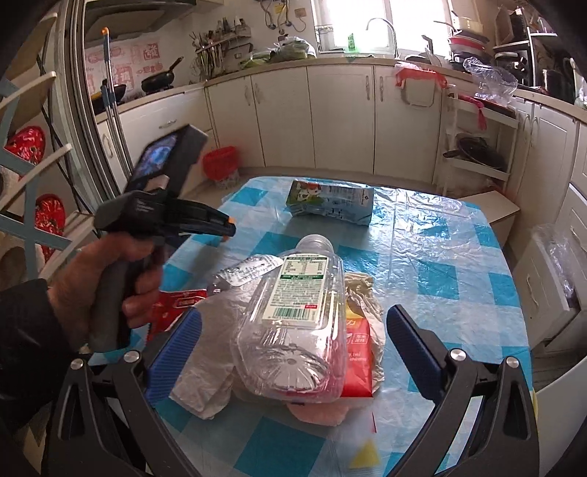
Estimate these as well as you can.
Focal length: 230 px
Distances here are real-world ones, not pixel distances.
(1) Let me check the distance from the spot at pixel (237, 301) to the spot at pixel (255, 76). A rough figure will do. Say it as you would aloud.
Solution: one hundred forty-three centimetres
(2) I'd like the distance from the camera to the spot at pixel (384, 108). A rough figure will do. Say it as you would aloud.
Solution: ninety-seven centimetres
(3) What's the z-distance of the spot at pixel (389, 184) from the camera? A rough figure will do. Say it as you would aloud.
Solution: one hundred twenty-four centimetres
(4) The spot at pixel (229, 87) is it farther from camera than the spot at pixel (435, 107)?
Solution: yes
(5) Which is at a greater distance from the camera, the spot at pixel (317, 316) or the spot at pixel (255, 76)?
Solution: the spot at pixel (255, 76)
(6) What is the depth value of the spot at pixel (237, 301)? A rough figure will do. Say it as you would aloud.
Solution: seventeen centimetres
